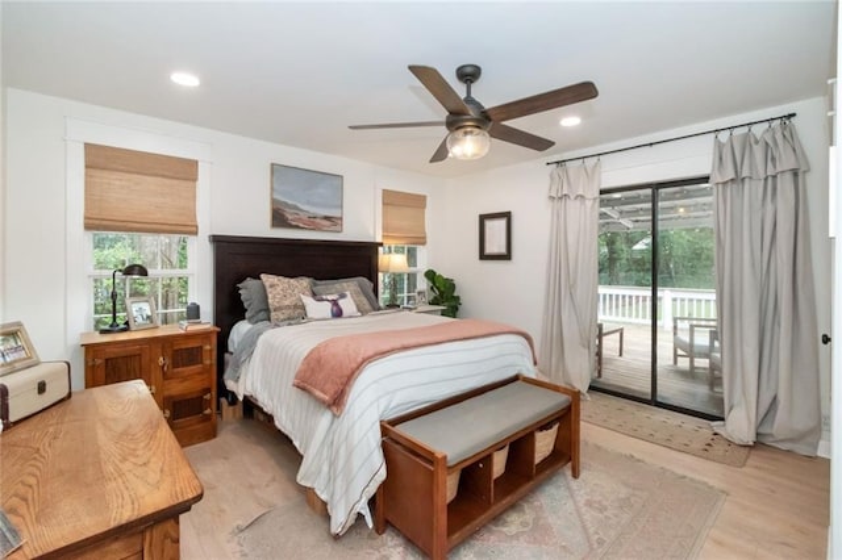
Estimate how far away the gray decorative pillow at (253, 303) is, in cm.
331.1
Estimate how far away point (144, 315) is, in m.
2.96
